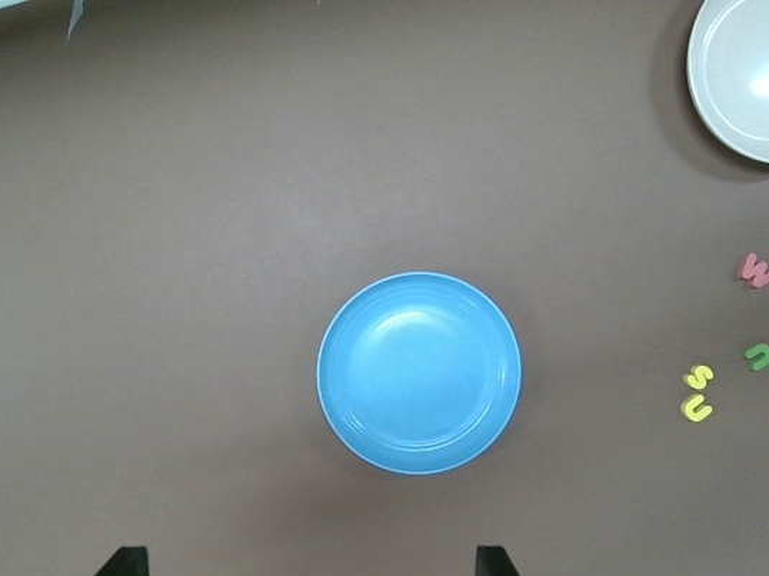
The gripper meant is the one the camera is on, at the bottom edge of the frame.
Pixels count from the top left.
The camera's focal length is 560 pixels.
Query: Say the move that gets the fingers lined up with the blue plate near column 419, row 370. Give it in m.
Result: right by 0.080, up by 0.007
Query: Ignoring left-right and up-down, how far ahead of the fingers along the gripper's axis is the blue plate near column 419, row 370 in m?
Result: 0.389
